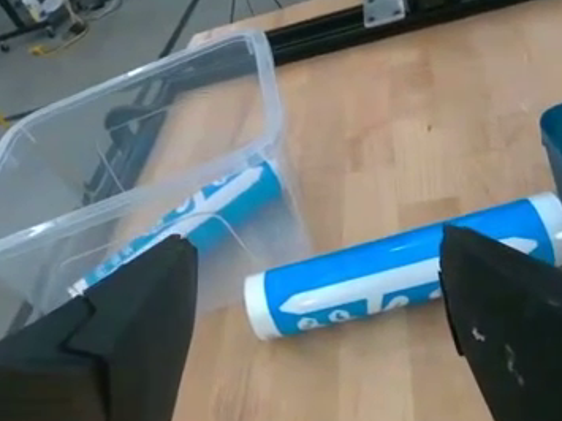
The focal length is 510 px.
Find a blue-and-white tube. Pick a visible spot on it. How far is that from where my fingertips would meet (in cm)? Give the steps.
Where the fingertips would meet: pixel (314, 241), depth ≈ 11.0 cm
Blue-and-white tube: pixel (369, 279), depth ≈ 34.2 cm
Ahead = object depth − fingertip depth = 34.2 − 11.0 = 23.2 cm
Right of the fingertips ≈ 5.9 cm
Down from the fingertips ≈ 6.6 cm
Distance = √(ahead² + right² + down²) = √(23.2² + 5.9² + 6.6²) = 24.8 cm
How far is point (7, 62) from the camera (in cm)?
384.2
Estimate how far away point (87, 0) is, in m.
3.99
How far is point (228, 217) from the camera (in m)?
0.34
